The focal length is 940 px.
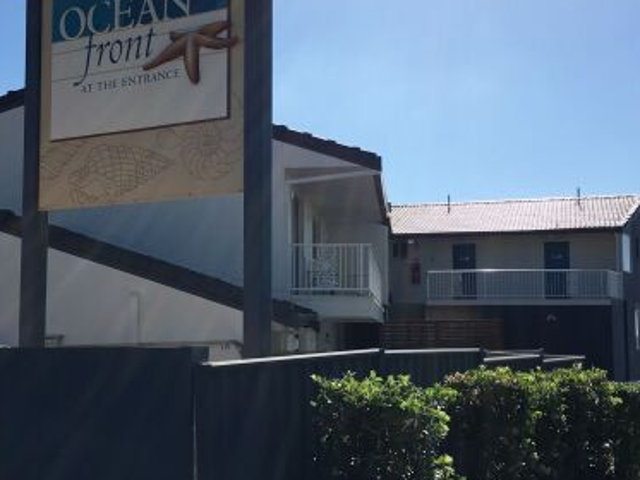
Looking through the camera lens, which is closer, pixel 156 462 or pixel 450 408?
pixel 156 462

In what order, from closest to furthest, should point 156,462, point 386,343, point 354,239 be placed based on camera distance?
point 156,462
point 386,343
point 354,239

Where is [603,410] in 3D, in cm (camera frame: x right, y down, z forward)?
(361, 217, 1201)

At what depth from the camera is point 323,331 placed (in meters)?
19.4

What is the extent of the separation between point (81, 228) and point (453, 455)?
9771mm

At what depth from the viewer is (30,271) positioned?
9.29 meters

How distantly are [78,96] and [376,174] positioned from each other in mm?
8716

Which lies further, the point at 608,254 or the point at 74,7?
the point at 608,254

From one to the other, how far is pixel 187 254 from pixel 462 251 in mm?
21632

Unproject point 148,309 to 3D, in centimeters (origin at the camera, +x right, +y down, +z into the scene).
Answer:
(-233, 95, 1278)

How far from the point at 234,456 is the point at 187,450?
0.52 meters

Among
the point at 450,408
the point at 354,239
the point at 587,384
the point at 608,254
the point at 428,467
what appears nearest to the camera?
the point at 428,467

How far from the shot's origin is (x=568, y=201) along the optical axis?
38779 mm

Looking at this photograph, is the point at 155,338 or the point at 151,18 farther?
the point at 155,338

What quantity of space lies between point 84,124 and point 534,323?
25703mm

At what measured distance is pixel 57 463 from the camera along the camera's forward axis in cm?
548

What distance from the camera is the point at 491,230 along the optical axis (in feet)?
118

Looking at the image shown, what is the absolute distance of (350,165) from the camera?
16.7 meters

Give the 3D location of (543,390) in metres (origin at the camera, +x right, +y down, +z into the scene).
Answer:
(2.28, 1.53, 9.62)

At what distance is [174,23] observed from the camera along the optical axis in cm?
857

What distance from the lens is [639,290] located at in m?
38.6

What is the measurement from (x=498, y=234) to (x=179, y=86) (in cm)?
2834

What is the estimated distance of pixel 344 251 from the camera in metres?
18.0
